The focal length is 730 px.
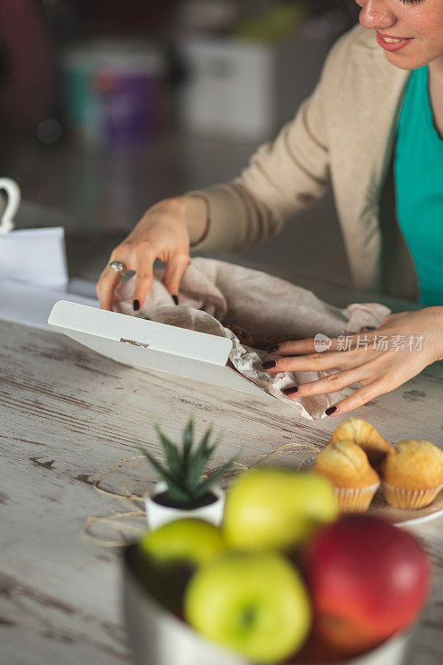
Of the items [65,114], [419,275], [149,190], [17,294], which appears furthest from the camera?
[65,114]

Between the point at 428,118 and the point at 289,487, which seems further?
the point at 428,118

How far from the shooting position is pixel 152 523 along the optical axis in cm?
60

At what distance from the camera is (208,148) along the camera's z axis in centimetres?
453

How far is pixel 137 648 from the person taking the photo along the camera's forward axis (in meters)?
0.49

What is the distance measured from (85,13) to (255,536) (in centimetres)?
501

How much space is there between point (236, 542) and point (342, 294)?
813 mm

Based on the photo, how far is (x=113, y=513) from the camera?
2.35ft

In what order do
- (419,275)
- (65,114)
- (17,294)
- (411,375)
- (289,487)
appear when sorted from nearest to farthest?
(289,487) → (411,375) → (17,294) → (419,275) → (65,114)

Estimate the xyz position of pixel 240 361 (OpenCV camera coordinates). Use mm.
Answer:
(22, 34, 843)

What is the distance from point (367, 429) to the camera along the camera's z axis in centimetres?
75

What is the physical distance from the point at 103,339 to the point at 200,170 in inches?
132

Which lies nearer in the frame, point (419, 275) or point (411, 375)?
point (411, 375)

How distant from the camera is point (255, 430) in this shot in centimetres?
88

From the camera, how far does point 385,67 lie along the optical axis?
1.36 meters

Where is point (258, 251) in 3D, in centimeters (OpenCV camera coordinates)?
(16, -35, 316)

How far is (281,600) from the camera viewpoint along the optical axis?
42cm

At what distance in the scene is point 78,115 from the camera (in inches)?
181

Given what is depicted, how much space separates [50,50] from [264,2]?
1669 mm

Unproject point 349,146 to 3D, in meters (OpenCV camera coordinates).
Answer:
(0.25, -0.36, 1.42)

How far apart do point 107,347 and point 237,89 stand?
13.5 ft

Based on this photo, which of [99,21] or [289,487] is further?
[99,21]

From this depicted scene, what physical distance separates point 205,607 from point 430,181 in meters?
1.10
